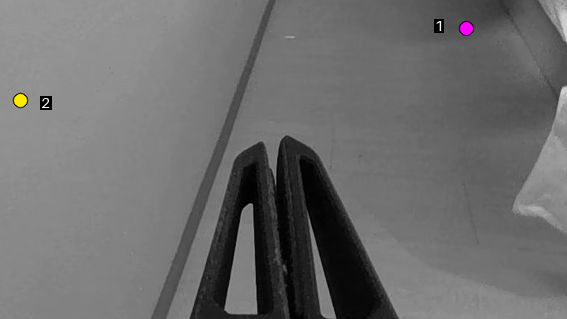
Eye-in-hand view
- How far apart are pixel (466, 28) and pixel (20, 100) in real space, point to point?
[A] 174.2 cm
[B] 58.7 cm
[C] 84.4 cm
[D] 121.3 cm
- A
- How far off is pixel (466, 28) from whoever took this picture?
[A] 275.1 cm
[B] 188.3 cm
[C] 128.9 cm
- B
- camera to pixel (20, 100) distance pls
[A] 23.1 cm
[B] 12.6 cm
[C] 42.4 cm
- C
